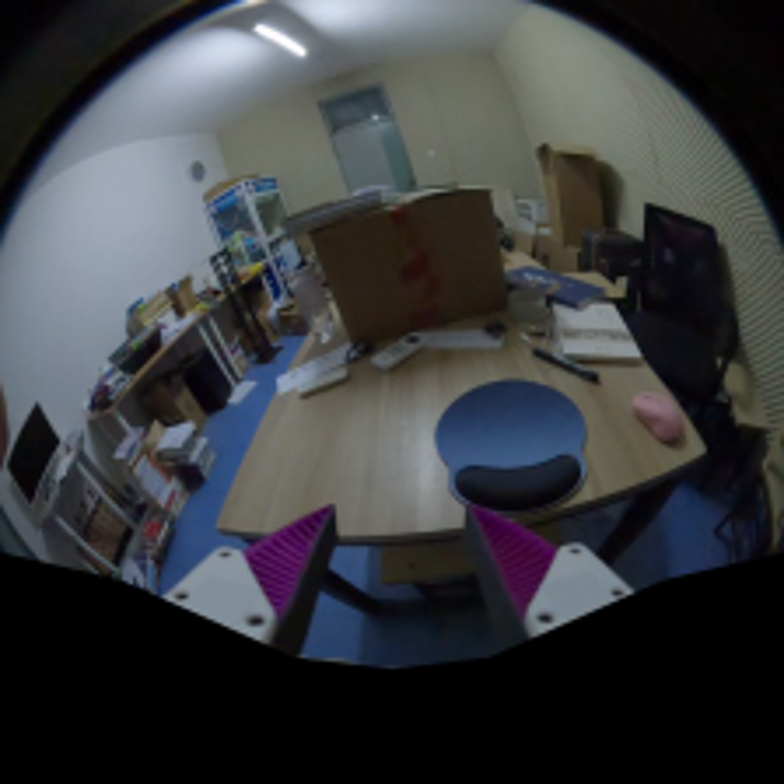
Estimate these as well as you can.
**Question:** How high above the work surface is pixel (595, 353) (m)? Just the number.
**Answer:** 0.016

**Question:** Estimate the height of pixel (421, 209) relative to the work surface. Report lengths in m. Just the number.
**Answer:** 0.287

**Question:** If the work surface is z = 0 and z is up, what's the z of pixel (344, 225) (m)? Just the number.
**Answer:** 0.299

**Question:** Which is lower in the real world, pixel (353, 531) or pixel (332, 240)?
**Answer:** pixel (353, 531)

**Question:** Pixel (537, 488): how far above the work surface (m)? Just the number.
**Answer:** 0.029

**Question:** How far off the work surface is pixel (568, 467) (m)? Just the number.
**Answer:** 0.023

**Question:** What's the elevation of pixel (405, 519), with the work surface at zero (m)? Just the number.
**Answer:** 0.000

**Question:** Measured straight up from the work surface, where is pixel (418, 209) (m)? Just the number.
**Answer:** 0.288

